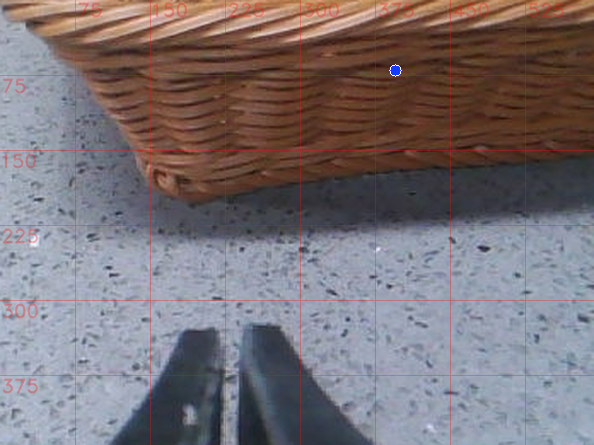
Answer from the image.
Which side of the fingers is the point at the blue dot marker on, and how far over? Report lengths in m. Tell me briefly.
Should be 0.039 m right.

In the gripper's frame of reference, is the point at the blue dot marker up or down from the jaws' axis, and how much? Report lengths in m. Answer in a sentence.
I'd say 0.031 m up.

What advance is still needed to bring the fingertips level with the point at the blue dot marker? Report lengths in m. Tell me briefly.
0.084 m along the approach axis.

